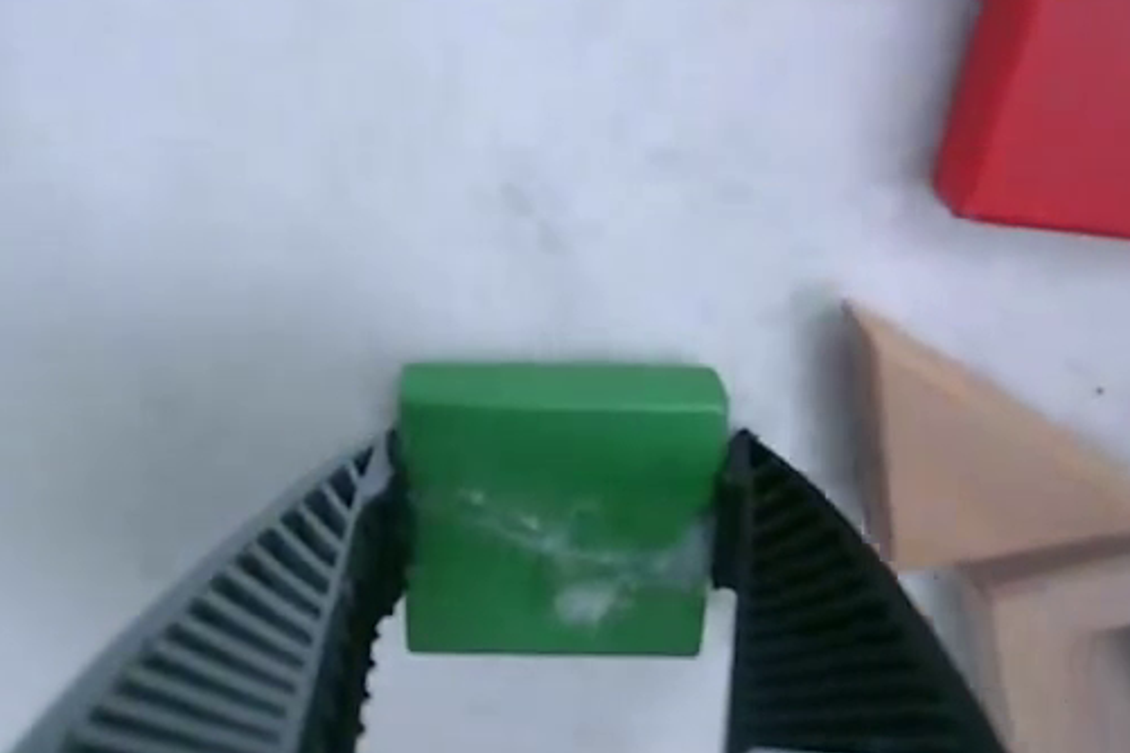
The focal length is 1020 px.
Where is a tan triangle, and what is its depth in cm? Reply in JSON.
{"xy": [952, 461], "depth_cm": 11.3}
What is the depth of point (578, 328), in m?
0.113
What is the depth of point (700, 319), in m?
0.113
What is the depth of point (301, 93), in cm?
10.3
